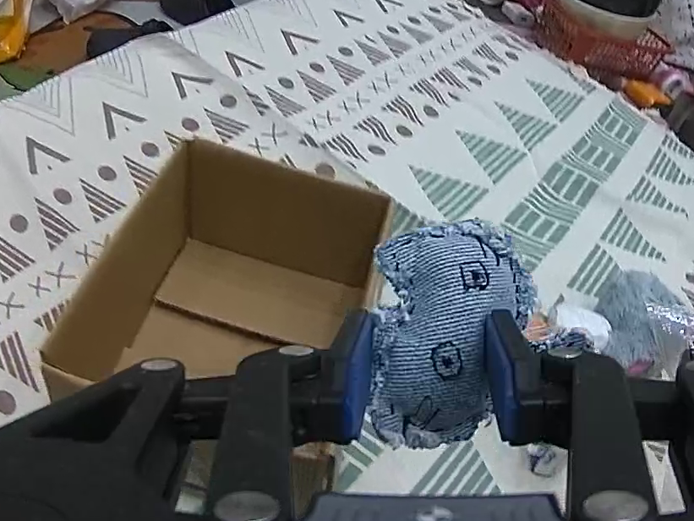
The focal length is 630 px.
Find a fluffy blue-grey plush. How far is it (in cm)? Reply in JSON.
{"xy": [450, 276], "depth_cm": 15.3}
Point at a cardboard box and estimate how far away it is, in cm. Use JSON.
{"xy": [238, 253], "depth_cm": 45.3}
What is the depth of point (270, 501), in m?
0.06
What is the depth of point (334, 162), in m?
0.54
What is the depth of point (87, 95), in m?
0.51
